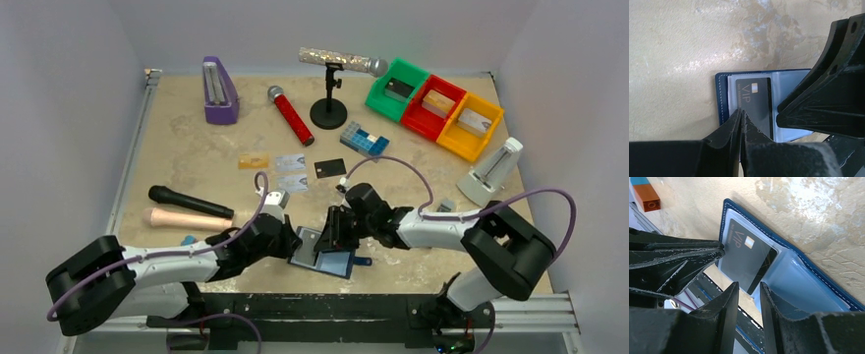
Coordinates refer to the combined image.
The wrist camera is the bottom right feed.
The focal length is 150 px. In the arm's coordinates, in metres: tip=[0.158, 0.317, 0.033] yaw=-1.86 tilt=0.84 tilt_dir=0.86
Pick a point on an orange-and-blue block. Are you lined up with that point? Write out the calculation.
Orange-and-blue block: at (645, 193)
Spot straight below the gripper: (757, 279)
Error right in the image ~ -0.278 m
Error up in the image ~ 0.068 m
Image right, in the arm's axes = (cos(yaw), sin(yaw)) = (cos(-1.86), sin(-1.86)) = (-0.285, -0.958)
Image up, in the arm's axes = (-sin(yaw), cos(yaw)) = (0.958, -0.285)
Move = error right * image right + error up * image up = -0.278 * (-0.285, -0.958) + 0.068 * (0.958, -0.285) = (0.144, 0.247) m
Goal = tip + move = (0.158, 0.317) + (0.144, 0.247) = (0.302, 0.564) m
Distance to move = sqrt(0.144**2 + 0.247**2) = 0.286 m
Lined up (within 0.02 m)? 0.286 >= 0.02, so no
